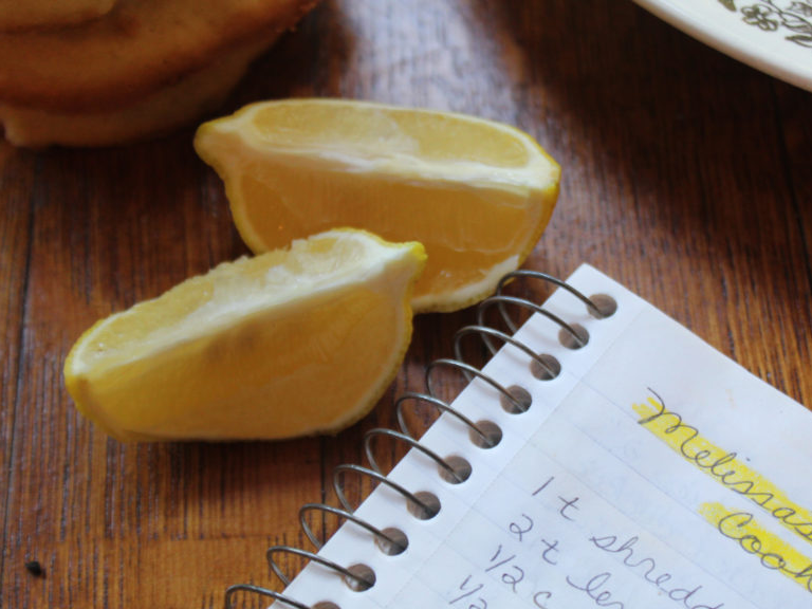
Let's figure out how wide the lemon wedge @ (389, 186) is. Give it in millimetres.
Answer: ~36 millimetres
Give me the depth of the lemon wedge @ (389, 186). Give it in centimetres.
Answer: ~26.0 centimetres
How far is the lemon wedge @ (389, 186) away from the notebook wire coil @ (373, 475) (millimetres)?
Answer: ~58 millimetres
